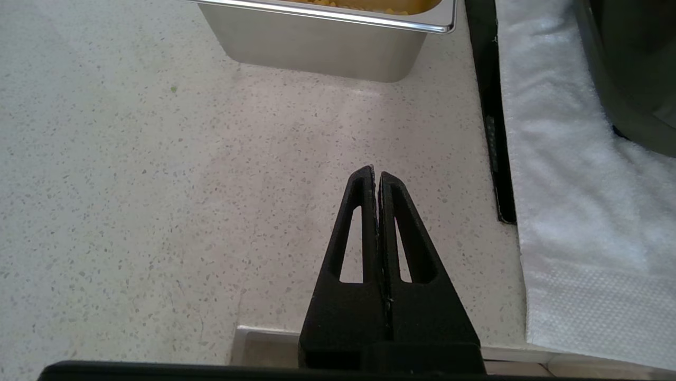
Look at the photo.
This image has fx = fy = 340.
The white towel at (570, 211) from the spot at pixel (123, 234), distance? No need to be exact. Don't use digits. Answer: Four hundred one millimetres
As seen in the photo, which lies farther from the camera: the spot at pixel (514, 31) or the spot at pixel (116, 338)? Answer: The spot at pixel (514, 31)
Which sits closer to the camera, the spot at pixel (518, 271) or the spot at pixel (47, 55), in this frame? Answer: The spot at pixel (518, 271)
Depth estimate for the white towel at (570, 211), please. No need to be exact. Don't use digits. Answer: Three hundred three millimetres
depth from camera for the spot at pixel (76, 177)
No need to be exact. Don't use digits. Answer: Three hundred thirty-five millimetres
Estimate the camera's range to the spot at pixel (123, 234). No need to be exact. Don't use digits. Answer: Three hundred nine millimetres
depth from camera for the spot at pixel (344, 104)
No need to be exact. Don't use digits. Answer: Three hundred seventy-two millimetres
